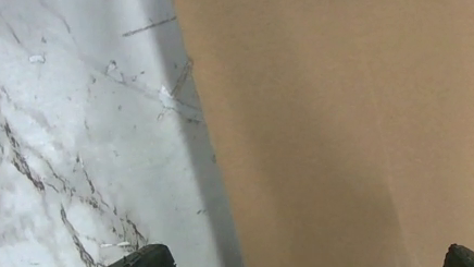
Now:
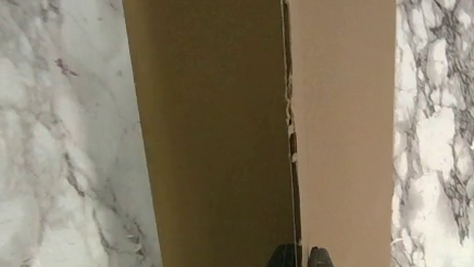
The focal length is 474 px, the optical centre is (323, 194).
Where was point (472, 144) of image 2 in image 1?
out of view
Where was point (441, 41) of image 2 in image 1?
out of view
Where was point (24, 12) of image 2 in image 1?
out of view
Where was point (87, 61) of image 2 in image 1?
out of view
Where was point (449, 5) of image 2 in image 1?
out of view
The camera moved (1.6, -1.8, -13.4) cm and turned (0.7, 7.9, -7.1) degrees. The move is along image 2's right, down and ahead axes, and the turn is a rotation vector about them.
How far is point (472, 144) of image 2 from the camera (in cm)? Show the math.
In image 1: out of view, so can't triangulate
Depth by eye: about 43.5 cm
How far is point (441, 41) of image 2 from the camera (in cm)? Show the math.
In image 1: out of view, so can't triangulate
Depth by eye: about 41.1 cm
